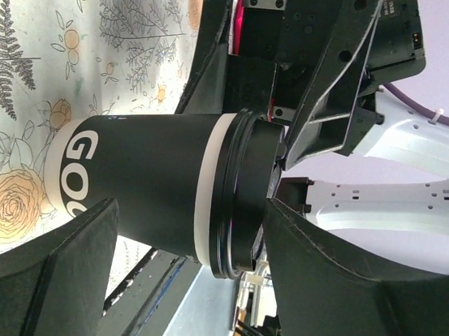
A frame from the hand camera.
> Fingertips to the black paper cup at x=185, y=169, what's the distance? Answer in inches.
0.6 in
